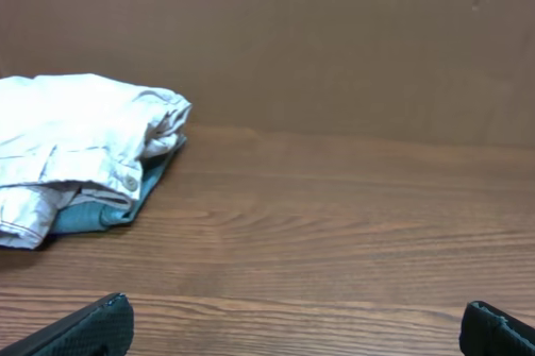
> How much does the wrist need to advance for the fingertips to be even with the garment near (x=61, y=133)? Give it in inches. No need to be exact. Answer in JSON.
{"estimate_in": 10}
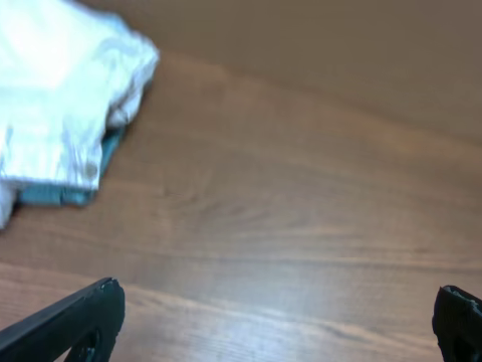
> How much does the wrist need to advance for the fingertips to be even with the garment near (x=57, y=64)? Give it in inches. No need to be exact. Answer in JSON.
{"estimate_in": 12}
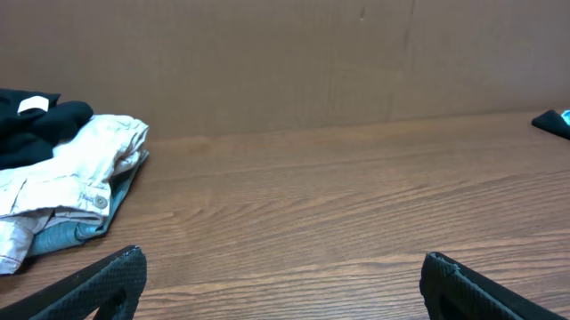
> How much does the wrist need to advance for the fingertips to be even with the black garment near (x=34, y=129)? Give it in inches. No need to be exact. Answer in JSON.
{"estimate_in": 11}
